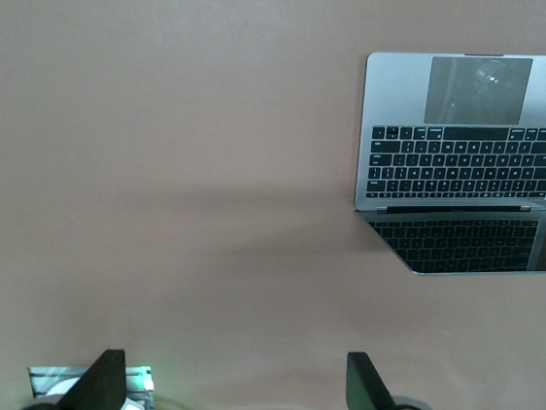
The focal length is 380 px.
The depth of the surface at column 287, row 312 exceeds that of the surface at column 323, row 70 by 10.1 cm.
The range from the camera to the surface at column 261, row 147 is 51.1 cm.
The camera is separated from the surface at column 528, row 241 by 44.3 cm.
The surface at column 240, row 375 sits 61.7 cm from the camera.
